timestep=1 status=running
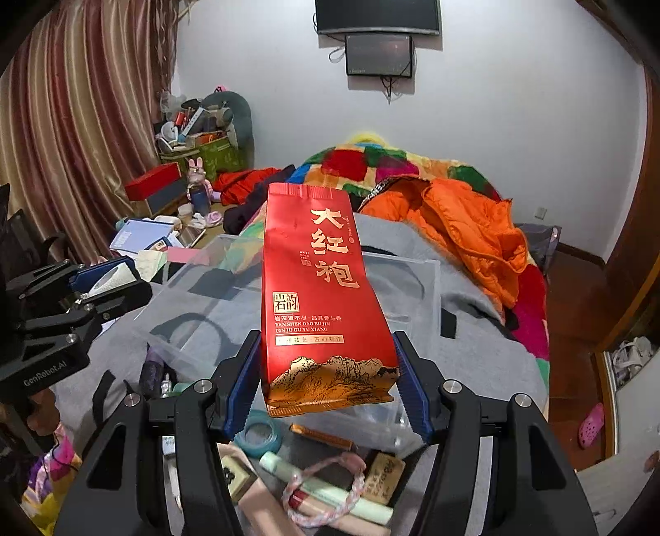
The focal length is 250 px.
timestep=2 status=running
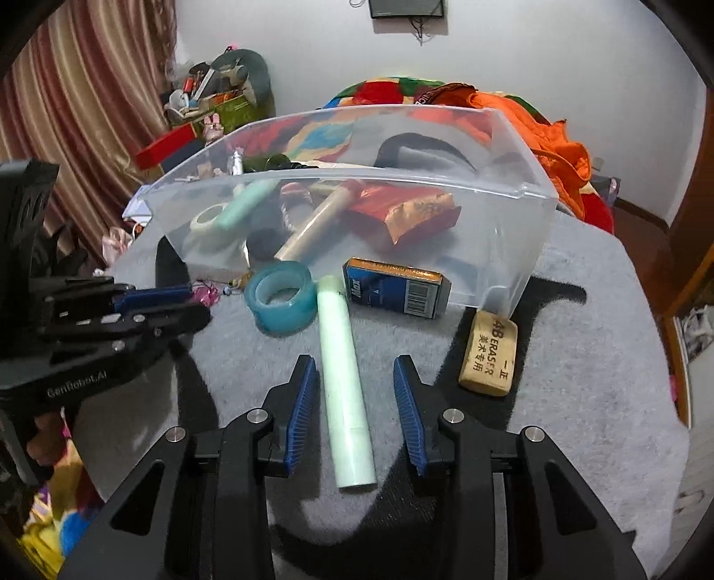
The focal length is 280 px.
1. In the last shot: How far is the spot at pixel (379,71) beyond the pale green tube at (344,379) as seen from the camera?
It's 111.6 centimetres farther away.
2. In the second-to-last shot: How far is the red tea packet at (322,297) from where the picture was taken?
10.9 centimetres or so.
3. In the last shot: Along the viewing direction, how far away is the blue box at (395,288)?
It's about 13.4 centimetres away.
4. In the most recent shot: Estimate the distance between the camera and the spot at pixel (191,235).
Approximately 16.9 centimetres.
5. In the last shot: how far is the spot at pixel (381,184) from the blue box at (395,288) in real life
Around 5.4 centimetres.
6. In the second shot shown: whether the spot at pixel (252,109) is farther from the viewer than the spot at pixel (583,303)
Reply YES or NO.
YES
